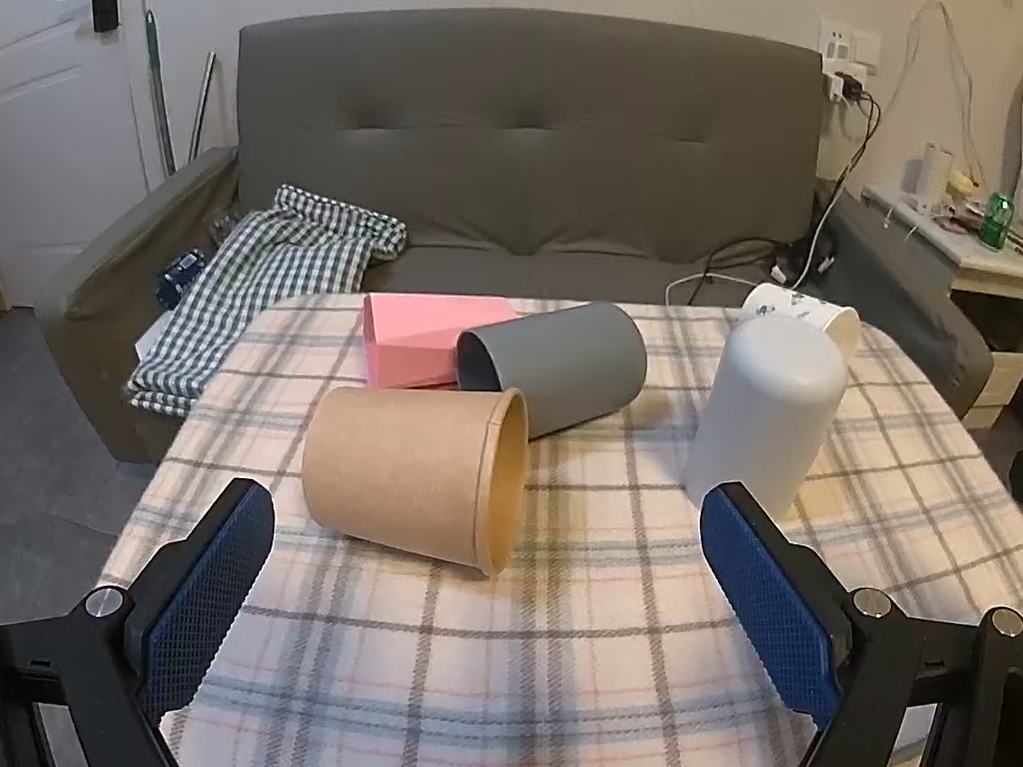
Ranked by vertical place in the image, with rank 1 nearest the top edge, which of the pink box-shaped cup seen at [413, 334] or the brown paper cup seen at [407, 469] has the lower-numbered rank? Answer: the pink box-shaped cup
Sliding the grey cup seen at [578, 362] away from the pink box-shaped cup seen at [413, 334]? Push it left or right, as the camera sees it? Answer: right
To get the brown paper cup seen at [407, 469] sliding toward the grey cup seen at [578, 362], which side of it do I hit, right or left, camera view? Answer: left
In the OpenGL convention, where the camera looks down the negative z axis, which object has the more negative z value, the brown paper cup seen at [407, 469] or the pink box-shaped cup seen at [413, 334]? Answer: the pink box-shaped cup
